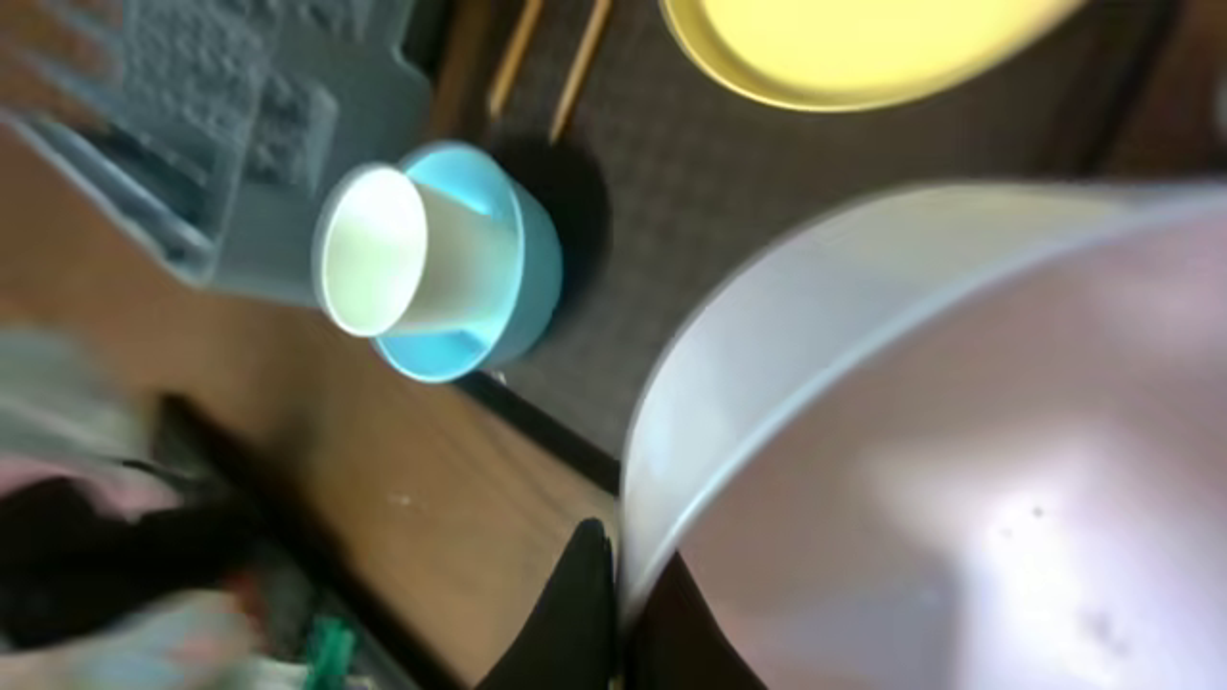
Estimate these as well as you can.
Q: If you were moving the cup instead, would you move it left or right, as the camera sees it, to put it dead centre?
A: right
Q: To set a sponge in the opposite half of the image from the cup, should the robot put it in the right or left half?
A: right
